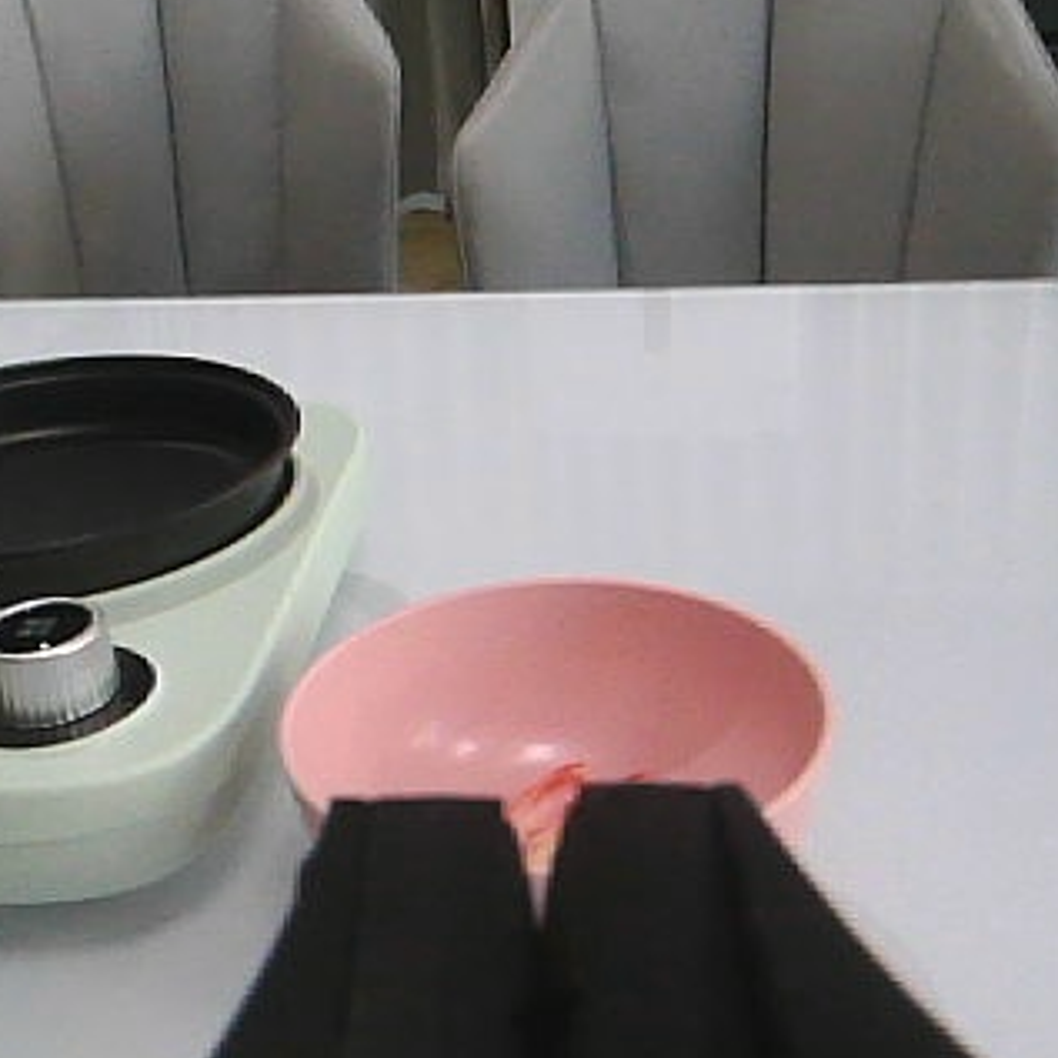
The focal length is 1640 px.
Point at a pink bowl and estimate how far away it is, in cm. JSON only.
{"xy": [468, 692], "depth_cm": 44.2}
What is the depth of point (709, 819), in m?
0.109
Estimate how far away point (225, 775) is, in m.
0.404
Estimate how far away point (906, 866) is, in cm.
42.9
